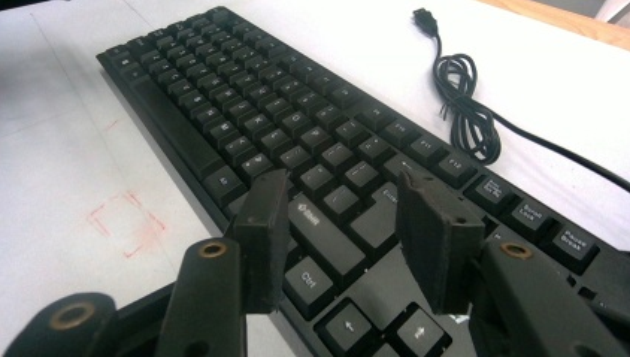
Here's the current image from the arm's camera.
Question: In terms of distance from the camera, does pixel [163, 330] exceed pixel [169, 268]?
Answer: Nope

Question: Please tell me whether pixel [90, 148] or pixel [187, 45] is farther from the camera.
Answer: pixel [187, 45]

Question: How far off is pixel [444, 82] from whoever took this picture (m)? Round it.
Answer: 0.24

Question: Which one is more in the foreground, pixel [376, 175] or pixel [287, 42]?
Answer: pixel [376, 175]

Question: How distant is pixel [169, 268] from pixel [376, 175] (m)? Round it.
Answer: 0.12

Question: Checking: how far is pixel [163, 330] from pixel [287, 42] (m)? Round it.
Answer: 0.29

